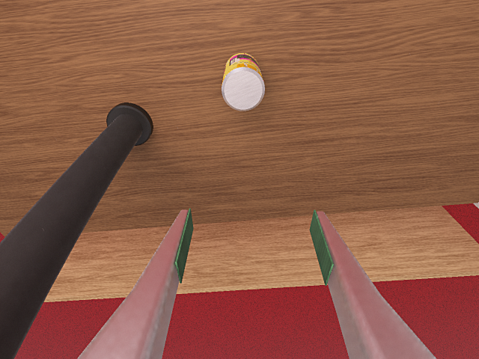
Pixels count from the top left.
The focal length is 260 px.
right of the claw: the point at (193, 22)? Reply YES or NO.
NO
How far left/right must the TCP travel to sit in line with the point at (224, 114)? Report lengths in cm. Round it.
4 cm to the left
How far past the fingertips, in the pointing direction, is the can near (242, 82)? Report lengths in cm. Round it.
approx. 30 cm
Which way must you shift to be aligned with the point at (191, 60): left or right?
left
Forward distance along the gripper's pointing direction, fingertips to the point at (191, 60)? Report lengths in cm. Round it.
approx. 42 cm
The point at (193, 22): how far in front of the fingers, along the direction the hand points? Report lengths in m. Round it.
approx. 0.42 m
